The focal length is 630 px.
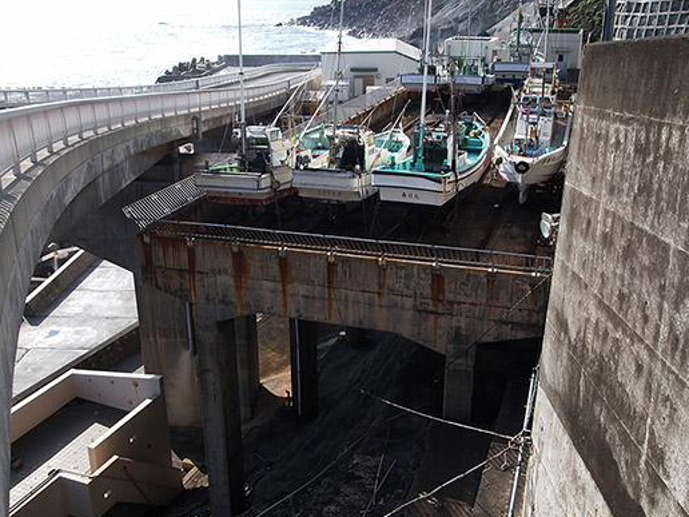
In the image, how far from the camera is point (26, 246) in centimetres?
878

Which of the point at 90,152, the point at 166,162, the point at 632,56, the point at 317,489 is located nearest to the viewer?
the point at 632,56

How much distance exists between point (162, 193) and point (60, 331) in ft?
35.5

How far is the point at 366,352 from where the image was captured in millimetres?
26377

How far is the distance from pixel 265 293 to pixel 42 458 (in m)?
8.16

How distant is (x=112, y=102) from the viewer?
17.6m

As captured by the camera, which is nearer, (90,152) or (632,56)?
(632,56)

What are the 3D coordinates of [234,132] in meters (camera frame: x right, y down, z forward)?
(-3.63, -4.14, 20.77)

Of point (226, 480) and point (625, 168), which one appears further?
point (226, 480)

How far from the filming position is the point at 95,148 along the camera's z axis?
589 inches

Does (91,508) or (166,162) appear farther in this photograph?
(166,162)

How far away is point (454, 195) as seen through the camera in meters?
18.2

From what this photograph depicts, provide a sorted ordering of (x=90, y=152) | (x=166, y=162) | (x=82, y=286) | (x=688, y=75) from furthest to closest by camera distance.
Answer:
(x=82, y=286) > (x=166, y=162) > (x=90, y=152) > (x=688, y=75)

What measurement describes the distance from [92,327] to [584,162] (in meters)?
23.4

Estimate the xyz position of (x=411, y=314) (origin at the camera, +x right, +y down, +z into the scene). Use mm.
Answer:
(1601, 1329, 14965)

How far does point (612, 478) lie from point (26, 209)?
27.6ft

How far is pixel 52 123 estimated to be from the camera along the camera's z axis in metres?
13.0

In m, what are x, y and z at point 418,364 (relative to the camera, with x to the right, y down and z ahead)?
(2.50, 3.56, 21.30)

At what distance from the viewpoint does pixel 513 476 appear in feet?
39.8

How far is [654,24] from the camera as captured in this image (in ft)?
29.8

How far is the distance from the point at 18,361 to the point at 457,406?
1803 cm

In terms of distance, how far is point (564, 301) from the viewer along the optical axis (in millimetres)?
9403

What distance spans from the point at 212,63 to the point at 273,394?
55.0 meters
